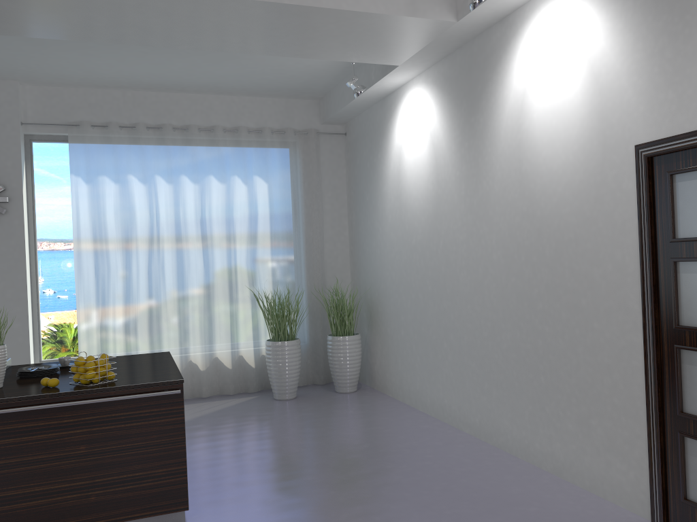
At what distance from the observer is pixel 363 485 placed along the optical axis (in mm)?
4010

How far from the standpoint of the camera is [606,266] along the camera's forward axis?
3532 millimetres

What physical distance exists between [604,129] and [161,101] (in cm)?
502

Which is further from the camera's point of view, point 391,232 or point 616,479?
point 391,232

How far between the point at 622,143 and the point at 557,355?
1.42m

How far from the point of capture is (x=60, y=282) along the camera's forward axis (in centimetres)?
657

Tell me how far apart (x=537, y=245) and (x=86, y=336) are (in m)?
4.81

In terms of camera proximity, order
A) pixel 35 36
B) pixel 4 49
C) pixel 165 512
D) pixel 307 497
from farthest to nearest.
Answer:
1. pixel 4 49
2. pixel 35 36
3. pixel 307 497
4. pixel 165 512

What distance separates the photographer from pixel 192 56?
5.73 metres

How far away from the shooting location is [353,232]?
24.3 ft

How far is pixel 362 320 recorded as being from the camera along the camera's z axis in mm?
7260

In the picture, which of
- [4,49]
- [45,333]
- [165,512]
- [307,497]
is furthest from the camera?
[45,333]

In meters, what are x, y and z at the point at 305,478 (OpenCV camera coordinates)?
(-0.30, 1.51, 4.20)

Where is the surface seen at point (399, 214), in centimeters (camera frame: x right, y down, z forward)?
(52, -47, 615)

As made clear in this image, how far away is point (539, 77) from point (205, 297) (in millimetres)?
4390

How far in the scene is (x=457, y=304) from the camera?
514 cm

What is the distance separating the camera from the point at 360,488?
3965 millimetres

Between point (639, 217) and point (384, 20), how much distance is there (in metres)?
2.23

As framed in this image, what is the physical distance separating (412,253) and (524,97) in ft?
6.96

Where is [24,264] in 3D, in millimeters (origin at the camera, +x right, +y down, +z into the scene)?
(-3334, 38, 6204)

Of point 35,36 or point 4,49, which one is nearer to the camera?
point 35,36

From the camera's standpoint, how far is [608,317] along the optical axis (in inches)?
139
